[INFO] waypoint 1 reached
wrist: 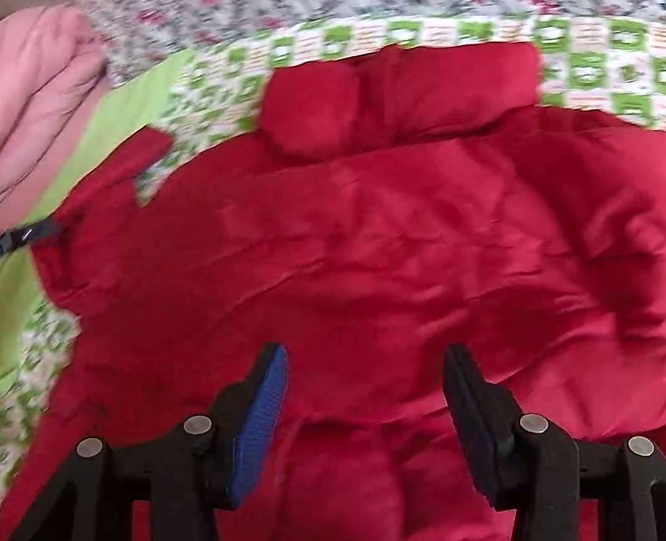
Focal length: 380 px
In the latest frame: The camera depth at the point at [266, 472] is 16 centimeters.
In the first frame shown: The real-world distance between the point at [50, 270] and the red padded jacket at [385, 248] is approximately 36 centimeters.
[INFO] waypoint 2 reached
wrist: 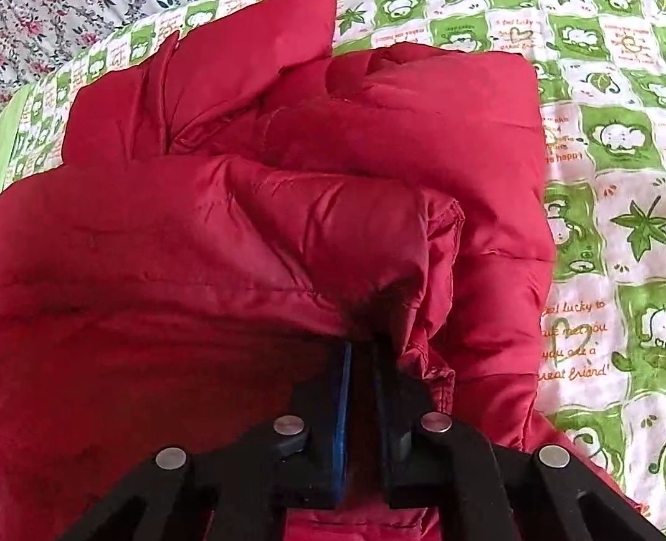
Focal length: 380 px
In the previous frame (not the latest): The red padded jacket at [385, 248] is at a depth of 19 centimeters.
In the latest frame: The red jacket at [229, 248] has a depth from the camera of 12 centimeters.
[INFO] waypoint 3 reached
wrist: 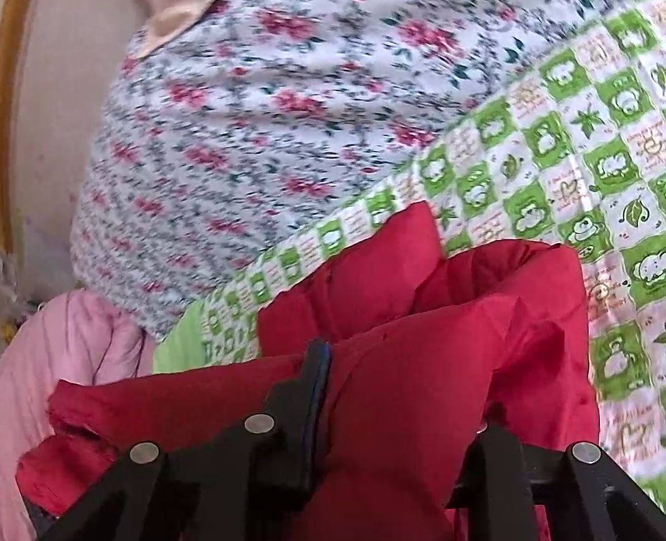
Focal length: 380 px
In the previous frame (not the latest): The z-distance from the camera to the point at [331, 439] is 8 centimeters.
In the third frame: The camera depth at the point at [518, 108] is 29 centimeters.
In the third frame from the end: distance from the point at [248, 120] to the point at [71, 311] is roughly 28 centimeters
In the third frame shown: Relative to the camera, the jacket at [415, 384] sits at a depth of 8 centimeters.
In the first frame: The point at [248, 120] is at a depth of 42 centimeters.
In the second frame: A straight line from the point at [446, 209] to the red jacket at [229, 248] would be 7 centimeters long.
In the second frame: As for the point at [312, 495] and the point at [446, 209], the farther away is the point at [446, 209].
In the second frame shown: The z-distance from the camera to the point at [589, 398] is 11 centimeters.
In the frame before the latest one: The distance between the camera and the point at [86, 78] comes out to 35 centimeters.
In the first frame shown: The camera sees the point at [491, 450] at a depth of 7 centimeters.
